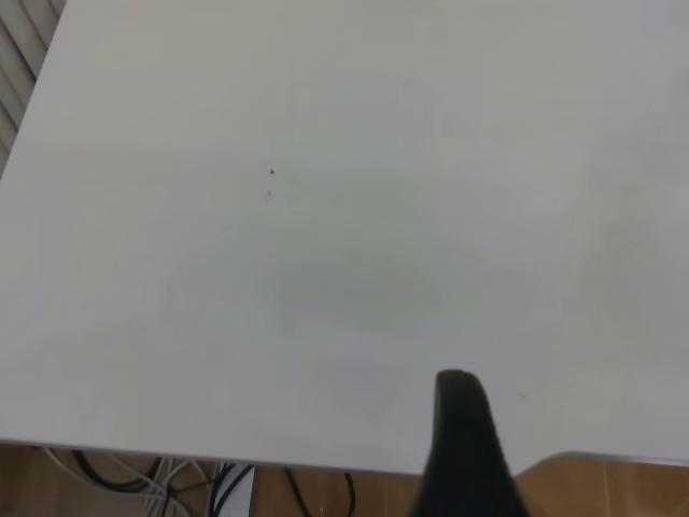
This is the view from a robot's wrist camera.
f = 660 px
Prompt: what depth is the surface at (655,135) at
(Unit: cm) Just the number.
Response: 59.3

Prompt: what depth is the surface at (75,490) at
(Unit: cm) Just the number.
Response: 164.8

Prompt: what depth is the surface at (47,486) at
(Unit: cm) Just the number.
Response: 165.3

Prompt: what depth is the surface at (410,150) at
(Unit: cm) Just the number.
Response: 58.3

